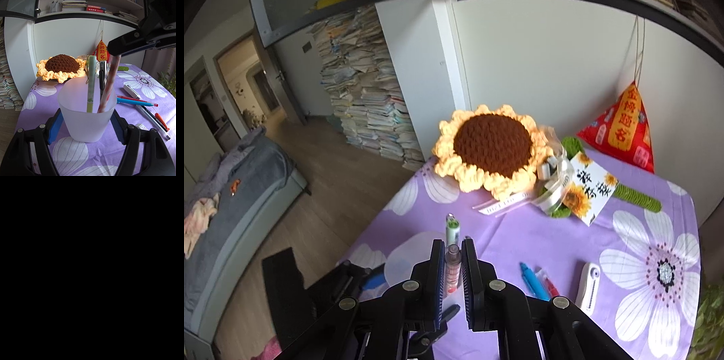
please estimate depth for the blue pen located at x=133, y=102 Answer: 7.7in
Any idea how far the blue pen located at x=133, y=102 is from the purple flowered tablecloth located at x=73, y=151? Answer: 7.2in
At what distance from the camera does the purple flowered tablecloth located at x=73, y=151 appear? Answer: 4.4in
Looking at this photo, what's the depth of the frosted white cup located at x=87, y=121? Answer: 3.2in
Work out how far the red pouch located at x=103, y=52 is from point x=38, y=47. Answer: 18.8in
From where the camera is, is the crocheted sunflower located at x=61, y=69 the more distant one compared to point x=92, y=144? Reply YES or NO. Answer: YES
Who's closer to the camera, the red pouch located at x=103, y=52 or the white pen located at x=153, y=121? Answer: the white pen
